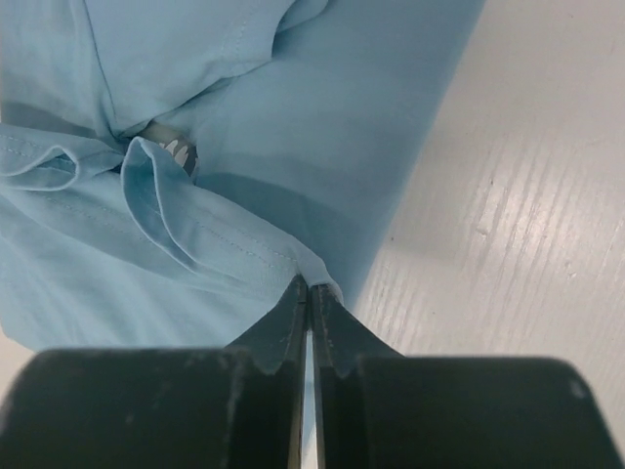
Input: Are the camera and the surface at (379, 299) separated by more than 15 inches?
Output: No.
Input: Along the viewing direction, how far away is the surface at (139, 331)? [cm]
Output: 23.0 centimeters from the camera.
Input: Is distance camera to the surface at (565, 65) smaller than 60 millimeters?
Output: No.
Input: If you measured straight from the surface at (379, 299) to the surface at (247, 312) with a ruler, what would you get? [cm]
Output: Best guess: 6.8 centimeters.
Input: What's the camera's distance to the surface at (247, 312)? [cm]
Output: It's 19.1 centimeters away.
